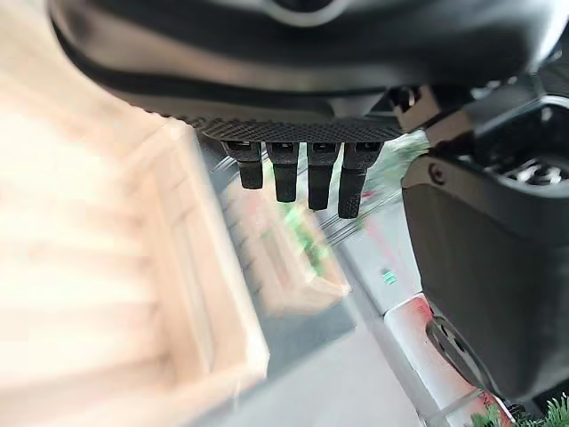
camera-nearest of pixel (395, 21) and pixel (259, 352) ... pixel (395, 21)
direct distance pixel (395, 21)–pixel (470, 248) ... 5 centimeters
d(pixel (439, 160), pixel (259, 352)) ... 31 centimeters
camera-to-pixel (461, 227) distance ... 7 centimeters
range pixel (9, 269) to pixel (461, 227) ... 39 centimeters
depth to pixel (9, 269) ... 27 centimeters
